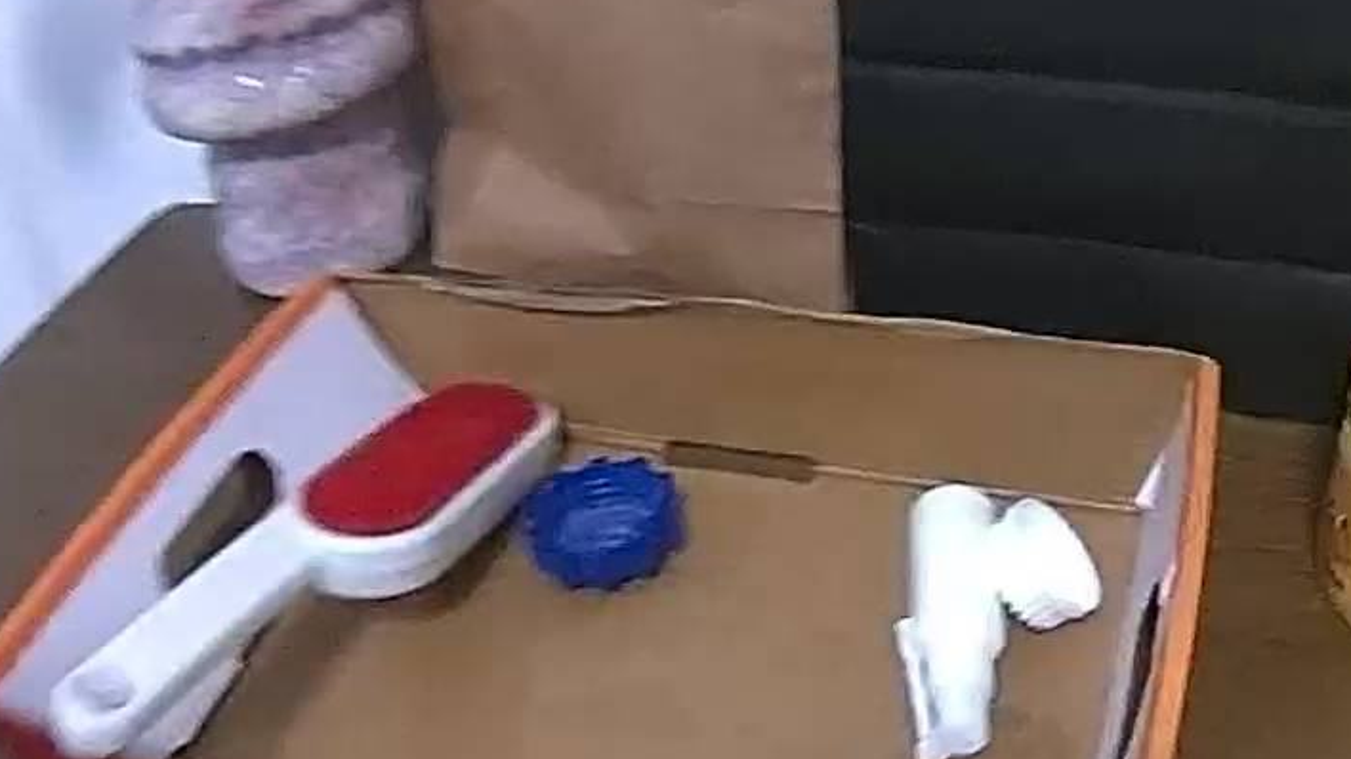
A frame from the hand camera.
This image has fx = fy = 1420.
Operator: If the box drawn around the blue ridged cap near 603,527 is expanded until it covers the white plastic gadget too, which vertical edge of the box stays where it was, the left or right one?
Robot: Left.
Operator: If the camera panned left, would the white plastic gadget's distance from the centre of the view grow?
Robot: Yes.
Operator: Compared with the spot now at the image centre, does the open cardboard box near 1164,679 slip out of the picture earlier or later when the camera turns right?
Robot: Later.
